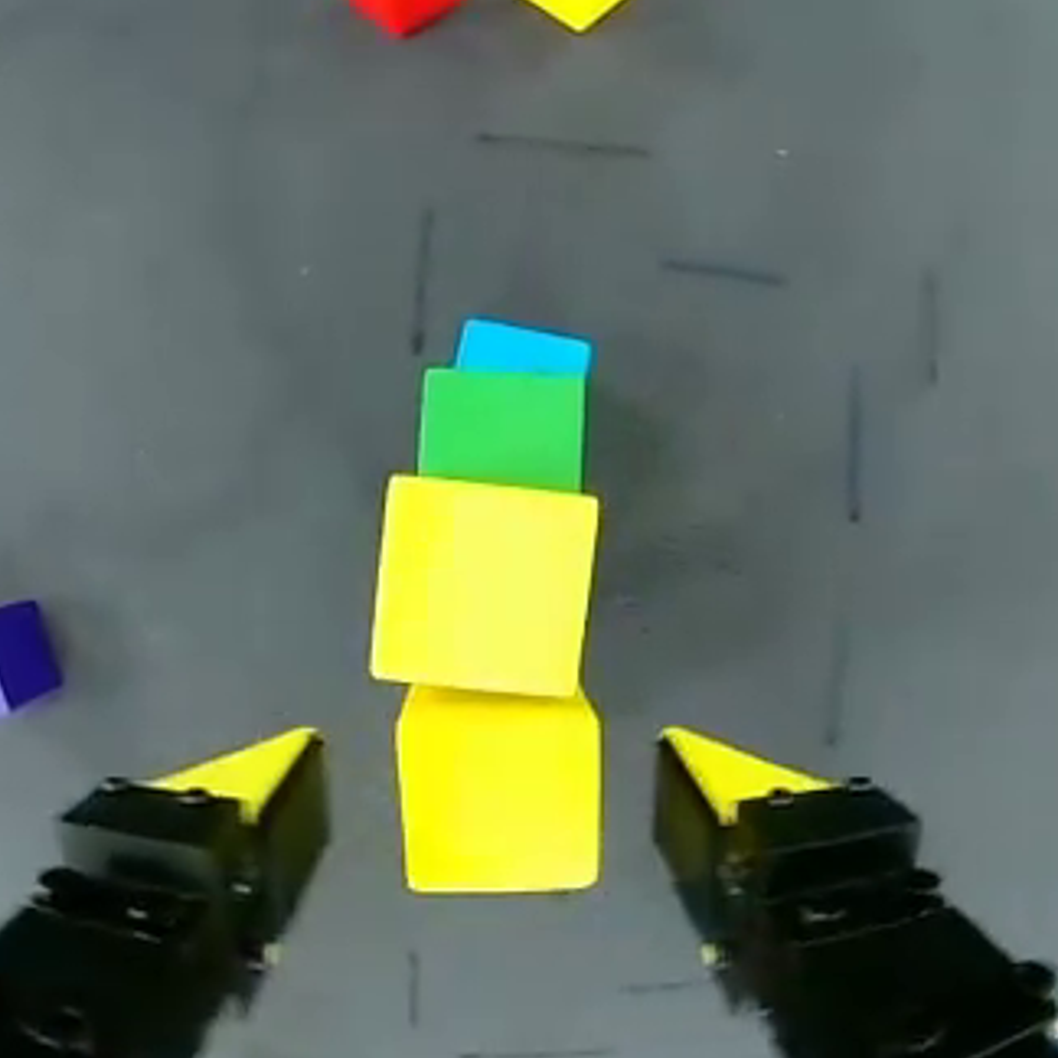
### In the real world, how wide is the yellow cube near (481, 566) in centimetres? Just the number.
2.9

